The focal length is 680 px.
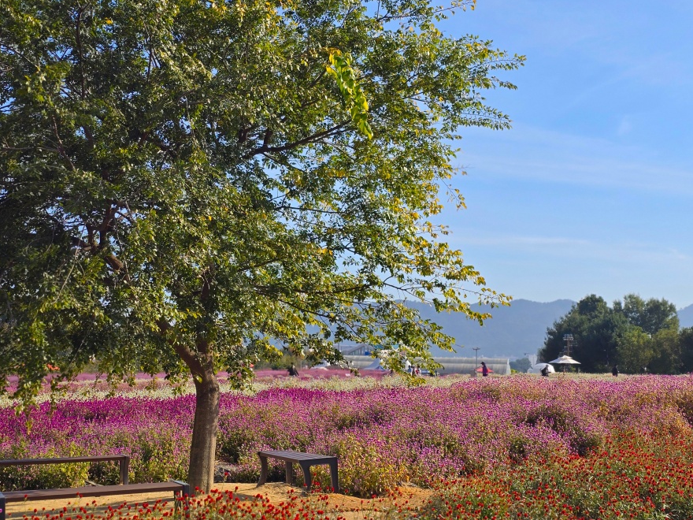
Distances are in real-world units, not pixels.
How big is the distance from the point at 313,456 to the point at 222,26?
5619 mm

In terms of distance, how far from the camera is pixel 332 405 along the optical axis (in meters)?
14.4

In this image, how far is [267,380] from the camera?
104 feet

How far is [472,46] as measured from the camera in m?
9.19

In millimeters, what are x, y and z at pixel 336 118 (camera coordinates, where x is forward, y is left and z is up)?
(8862, 129, 1841)

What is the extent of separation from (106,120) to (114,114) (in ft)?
1.43

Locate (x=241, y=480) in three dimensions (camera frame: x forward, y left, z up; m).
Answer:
(10.72, 1.67, -3.50)

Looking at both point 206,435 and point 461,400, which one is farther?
point 461,400

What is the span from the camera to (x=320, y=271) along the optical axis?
310 inches

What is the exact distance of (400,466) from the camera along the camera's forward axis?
383 inches

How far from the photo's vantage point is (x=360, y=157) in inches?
347

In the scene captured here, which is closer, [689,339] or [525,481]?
[525,481]

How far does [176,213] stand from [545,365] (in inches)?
2111

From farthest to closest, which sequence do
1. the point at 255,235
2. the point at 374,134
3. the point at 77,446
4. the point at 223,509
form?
1. the point at 77,446
2. the point at 374,134
3. the point at 255,235
4. the point at 223,509

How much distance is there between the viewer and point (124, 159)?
6.59 meters

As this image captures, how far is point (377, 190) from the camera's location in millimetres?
9033

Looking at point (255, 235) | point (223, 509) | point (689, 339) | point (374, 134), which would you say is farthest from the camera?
point (689, 339)

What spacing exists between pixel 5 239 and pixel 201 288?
2.03 meters

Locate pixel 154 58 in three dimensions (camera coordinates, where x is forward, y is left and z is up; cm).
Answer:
(772, 218, 228)

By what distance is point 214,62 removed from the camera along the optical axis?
25.9 feet

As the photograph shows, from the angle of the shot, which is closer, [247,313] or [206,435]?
[247,313]

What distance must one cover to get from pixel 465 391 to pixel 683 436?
228 inches

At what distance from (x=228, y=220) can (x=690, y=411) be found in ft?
41.7
